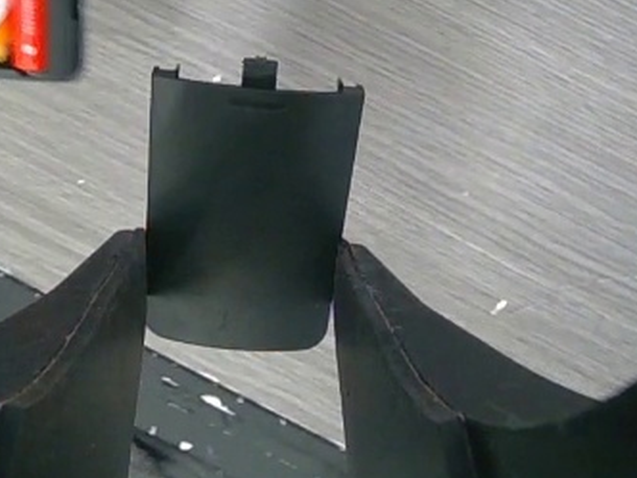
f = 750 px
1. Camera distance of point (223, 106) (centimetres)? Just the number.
13
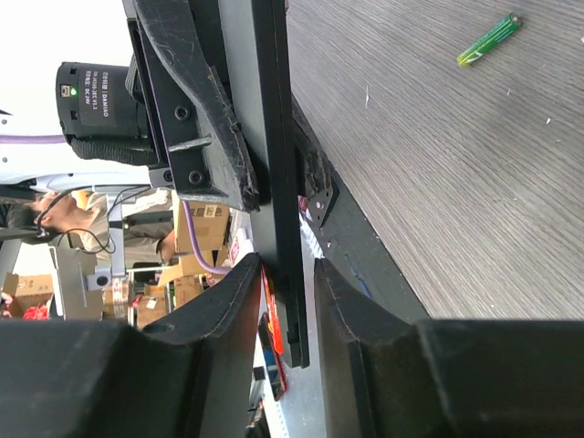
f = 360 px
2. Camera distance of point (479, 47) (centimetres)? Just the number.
24
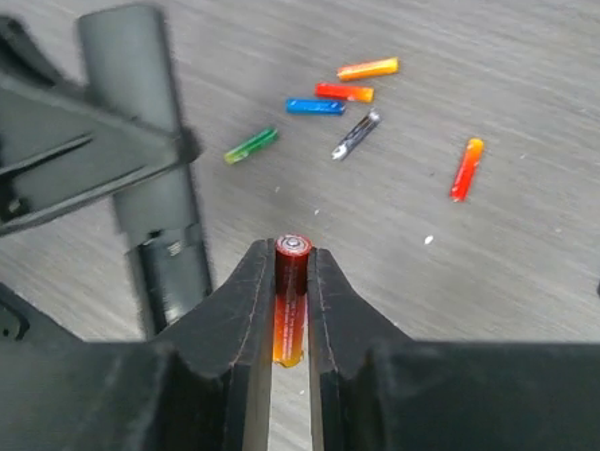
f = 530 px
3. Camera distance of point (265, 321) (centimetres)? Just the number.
10
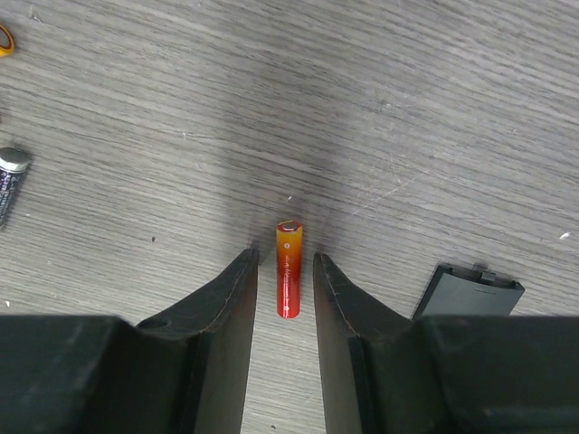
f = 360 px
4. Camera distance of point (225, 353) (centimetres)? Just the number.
8
